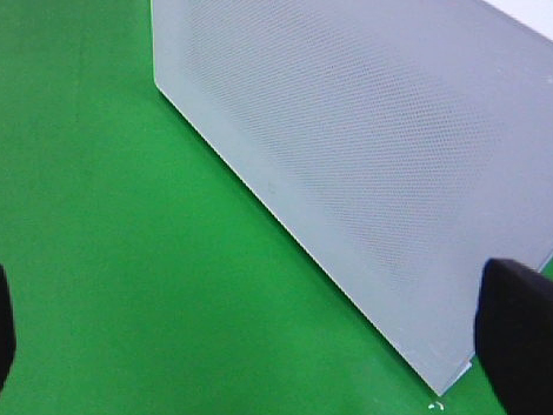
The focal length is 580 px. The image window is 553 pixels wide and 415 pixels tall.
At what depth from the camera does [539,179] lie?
8.86 inches

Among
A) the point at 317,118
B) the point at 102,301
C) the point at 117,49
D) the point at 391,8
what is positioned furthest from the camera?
the point at 117,49

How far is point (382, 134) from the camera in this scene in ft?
0.935

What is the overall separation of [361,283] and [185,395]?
0.422ft

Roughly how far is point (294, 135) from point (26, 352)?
0.724 feet

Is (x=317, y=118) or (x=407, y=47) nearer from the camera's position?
(x=407, y=47)

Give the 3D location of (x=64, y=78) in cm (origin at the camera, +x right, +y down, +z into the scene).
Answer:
(-20.2, -12.3, 53.6)

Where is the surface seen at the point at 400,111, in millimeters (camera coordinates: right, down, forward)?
(57, -44, 267)

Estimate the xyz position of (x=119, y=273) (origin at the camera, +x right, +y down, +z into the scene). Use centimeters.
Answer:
(-11.2, 4.7, 41.6)

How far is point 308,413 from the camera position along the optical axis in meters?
0.367

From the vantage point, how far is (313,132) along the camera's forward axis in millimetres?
334

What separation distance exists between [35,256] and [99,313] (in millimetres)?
69

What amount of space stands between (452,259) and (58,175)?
0.320m

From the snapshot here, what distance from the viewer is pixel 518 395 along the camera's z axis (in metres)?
0.114

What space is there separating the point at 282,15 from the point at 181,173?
0.203 meters

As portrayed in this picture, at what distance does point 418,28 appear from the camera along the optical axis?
0.234 meters

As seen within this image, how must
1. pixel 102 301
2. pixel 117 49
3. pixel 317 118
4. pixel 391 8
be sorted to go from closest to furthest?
pixel 391 8 < pixel 317 118 < pixel 102 301 < pixel 117 49

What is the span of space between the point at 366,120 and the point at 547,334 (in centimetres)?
19.8

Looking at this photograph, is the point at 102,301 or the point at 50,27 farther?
the point at 50,27

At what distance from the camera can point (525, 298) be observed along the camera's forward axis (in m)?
0.108

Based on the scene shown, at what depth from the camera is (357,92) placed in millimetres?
285

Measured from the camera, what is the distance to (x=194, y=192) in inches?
18.25

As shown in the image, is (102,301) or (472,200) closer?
(472,200)
